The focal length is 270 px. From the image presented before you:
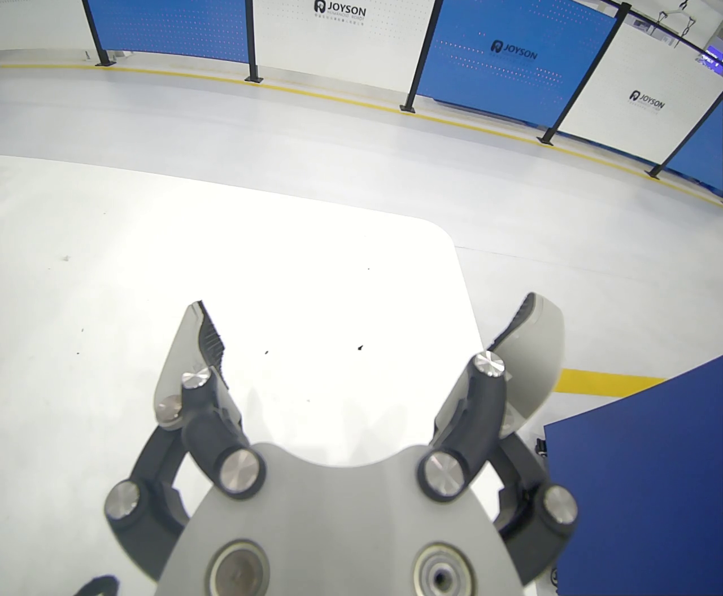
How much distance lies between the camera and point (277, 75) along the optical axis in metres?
2.35

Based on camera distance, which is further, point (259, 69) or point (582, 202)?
point (259, 69)

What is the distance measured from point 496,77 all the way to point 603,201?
1406 mm

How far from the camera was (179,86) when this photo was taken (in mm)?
2177

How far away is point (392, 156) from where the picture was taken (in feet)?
6.34

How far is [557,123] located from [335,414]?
3.52m

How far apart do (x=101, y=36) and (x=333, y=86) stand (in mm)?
2163

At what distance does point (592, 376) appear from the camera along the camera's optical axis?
1.09 metres

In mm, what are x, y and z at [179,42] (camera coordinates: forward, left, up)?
(2205, 1509, 2144)

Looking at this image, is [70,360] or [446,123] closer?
[70,360]

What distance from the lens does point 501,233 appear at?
1.57m

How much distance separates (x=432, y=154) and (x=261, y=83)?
66.83 inches

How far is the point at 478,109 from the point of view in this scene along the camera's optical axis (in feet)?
8.11

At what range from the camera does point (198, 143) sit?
5.510ft

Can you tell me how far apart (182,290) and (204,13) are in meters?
3.03

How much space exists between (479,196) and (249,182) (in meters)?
1.46

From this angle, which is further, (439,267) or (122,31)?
(122,31)

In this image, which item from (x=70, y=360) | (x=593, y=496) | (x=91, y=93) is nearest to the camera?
(x=70, y=360)

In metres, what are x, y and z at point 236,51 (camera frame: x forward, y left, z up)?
(2.229, 0.999, 2.038)

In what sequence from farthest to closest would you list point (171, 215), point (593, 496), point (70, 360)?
point (593, 496) → point (171, 215) → point (70, 360)

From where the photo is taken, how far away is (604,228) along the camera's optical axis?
1.81m

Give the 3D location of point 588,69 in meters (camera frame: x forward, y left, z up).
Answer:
(2.173, -2.112, 1.945)

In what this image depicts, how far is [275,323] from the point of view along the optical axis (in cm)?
27.6
